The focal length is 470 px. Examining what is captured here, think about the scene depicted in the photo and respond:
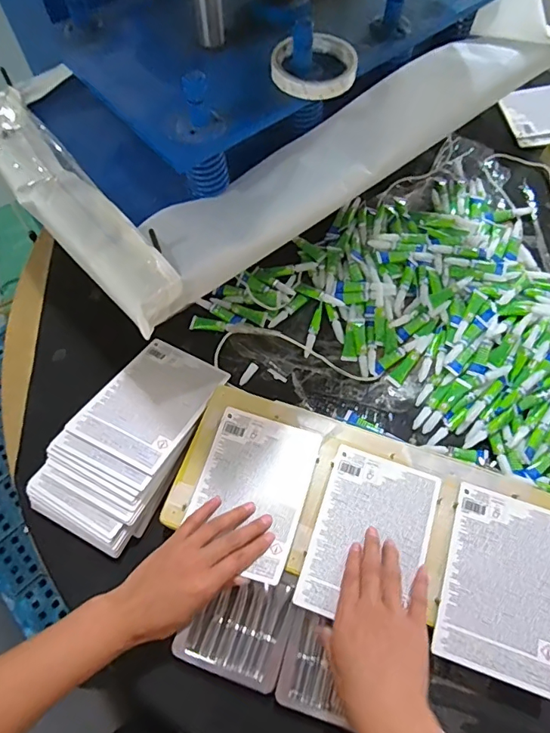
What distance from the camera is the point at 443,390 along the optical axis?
0.59 m

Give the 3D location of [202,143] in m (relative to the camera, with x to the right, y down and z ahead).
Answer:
(-0.072, -0.219, 0.467)

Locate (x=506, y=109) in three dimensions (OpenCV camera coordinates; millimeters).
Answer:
(397, -440, 814)

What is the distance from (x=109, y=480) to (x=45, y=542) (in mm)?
115

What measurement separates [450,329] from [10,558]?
2.647 feet

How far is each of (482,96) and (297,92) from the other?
0.951 feet

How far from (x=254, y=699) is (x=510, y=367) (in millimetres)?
462

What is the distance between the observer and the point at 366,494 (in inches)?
20.02

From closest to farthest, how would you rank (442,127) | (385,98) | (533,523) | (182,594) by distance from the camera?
(182,594)
(533,523)
(385,98)
(442,127)

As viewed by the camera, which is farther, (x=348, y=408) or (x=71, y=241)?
(x=348, y=408)

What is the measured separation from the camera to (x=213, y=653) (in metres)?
0.46

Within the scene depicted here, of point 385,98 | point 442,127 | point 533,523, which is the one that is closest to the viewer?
point 533,523

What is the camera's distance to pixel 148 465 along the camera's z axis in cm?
49.9

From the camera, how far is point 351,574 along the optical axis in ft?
1.46

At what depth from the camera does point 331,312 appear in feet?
2.09

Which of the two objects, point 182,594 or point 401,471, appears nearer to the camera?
point 182,594

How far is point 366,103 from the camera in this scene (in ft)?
1.79

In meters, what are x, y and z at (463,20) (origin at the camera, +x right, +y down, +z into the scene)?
(0.236, -0.434, 0.594)

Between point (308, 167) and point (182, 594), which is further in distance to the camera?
point (308, 167)

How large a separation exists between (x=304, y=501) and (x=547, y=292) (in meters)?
0.44

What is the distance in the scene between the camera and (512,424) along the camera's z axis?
570 mm

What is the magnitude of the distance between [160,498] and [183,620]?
0.488ft

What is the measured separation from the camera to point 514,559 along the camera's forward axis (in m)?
0.48
